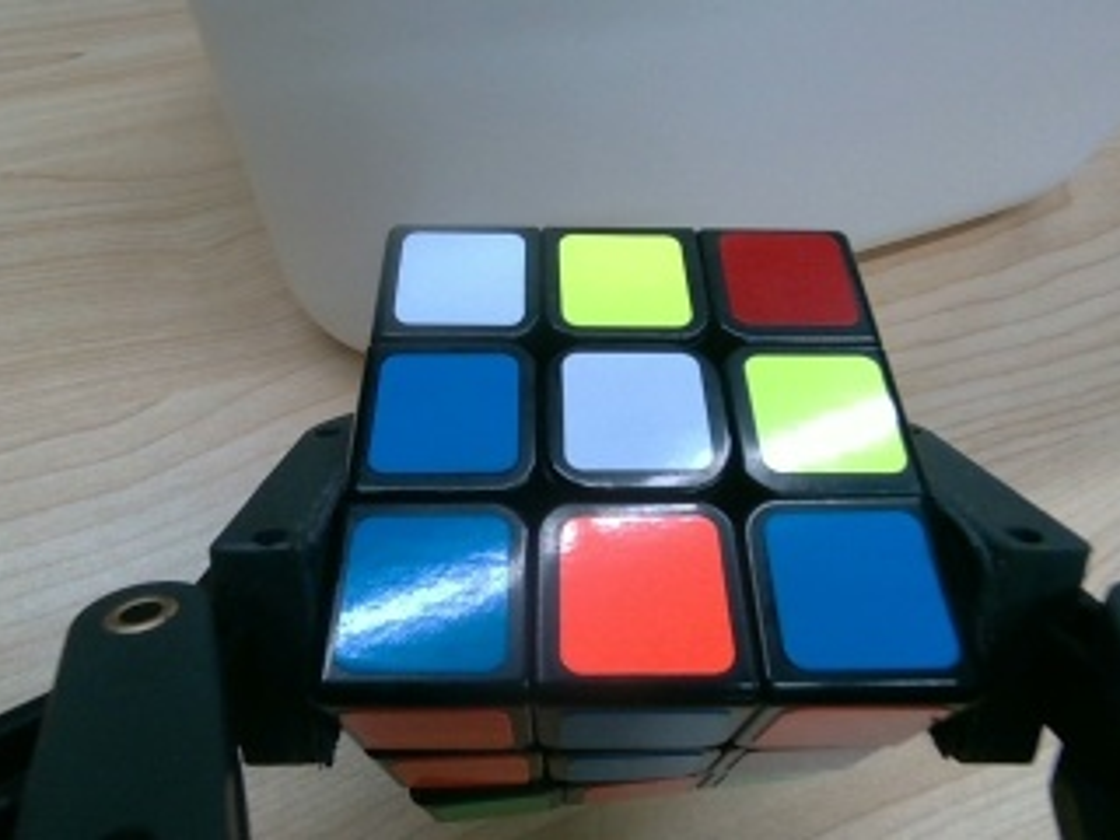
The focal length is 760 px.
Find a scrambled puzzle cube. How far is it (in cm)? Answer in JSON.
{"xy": [649, 610], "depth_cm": 7.1}
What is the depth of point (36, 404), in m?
0.18
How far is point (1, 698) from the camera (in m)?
0.15
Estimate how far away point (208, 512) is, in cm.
17.0
